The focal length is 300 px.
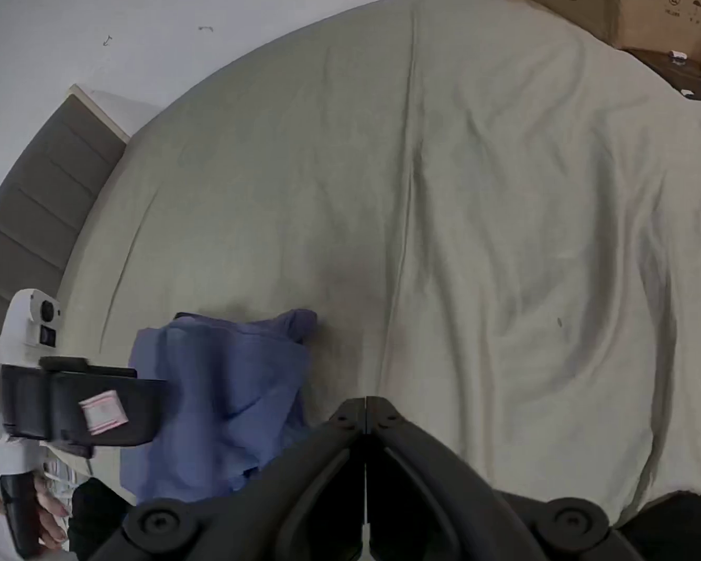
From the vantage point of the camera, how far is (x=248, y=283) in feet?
0.95

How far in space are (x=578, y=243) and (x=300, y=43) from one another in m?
0.79

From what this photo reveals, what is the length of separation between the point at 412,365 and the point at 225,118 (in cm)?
59.3

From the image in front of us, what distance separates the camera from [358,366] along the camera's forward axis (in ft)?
0.71

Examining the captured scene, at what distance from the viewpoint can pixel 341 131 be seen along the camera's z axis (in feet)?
1.14

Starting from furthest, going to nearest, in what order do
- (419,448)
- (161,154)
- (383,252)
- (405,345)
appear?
(161,154) → (383,252) → (405,345) → (419,448)

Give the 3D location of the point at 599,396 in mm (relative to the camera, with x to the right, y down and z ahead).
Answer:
(166, 78, 142)

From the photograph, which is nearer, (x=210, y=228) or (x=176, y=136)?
(x=210, y=228)

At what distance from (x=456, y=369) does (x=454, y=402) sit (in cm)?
2.3

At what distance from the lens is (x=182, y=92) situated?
866 millimetres

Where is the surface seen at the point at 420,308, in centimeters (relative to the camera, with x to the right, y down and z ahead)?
(5.2, 2.1, 21.7)

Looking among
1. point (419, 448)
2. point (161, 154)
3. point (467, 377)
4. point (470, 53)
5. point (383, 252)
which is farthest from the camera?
point (161, 154)

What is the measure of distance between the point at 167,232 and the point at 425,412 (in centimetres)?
43.3

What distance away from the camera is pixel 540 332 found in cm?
17.7

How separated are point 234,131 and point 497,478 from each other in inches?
23.30

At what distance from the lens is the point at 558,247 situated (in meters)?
0.19

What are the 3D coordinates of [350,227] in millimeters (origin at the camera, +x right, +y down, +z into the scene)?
(0, -49, 272)

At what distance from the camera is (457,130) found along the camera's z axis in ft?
0.92

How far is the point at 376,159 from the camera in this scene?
0.30 m

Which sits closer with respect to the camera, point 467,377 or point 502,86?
point 467,377

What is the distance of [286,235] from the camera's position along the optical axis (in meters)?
0.30

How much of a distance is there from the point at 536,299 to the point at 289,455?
194 millimetres

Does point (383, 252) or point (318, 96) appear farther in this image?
point (318, 96)
